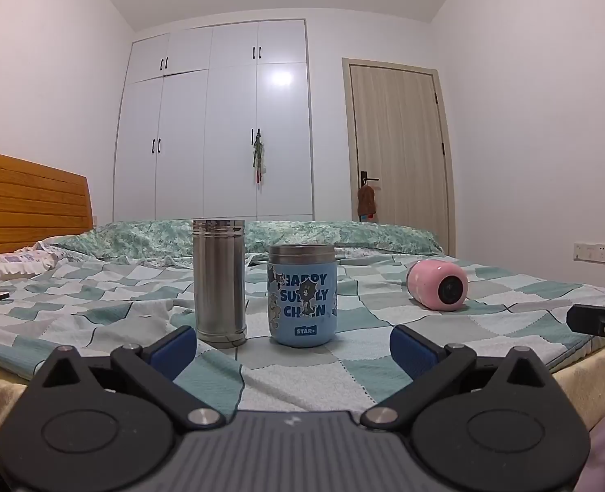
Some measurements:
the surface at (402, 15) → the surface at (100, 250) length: 3184 millimetres
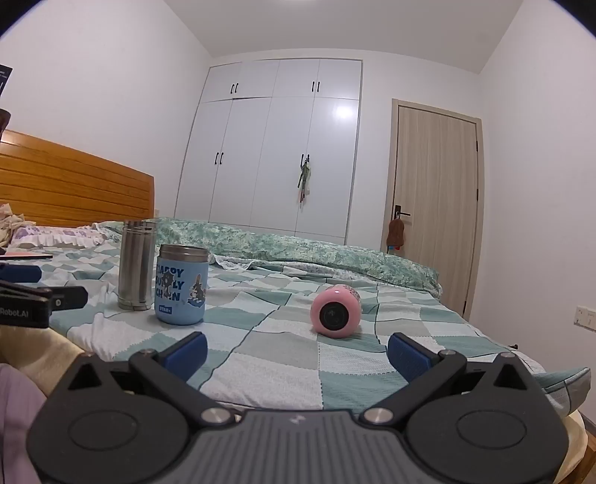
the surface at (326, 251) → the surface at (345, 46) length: 2429 millimetres
